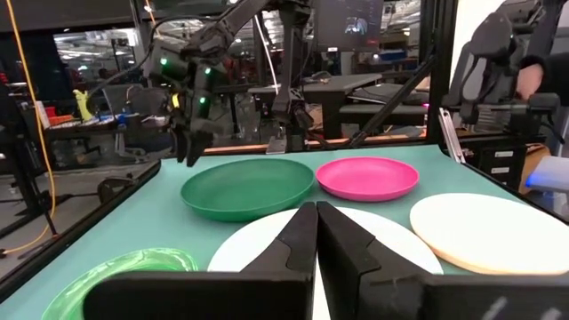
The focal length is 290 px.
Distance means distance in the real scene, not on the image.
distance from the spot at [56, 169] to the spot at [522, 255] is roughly 4.2 metres
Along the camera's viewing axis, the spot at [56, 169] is 3.3 metres out.
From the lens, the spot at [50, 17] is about 2.9 metres away.
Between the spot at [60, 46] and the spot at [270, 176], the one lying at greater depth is the spot at [60, 46].
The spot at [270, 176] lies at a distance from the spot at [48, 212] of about 2.7 metres.
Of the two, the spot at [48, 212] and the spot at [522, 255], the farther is the spot at [48, 212].
